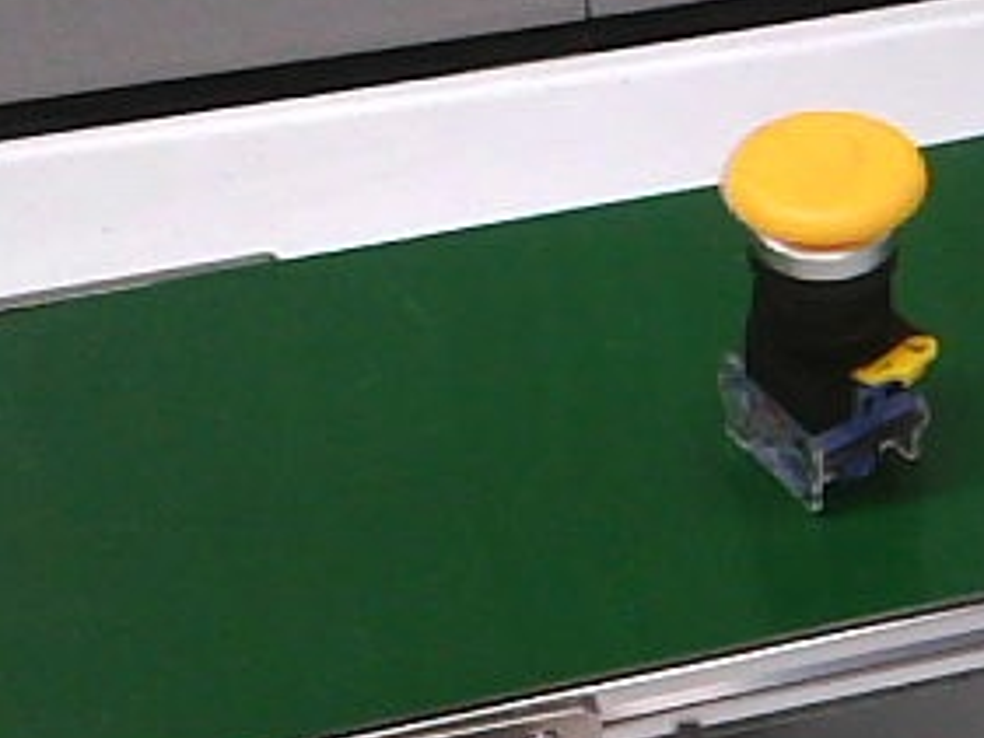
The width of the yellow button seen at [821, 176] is 37 millimetres.
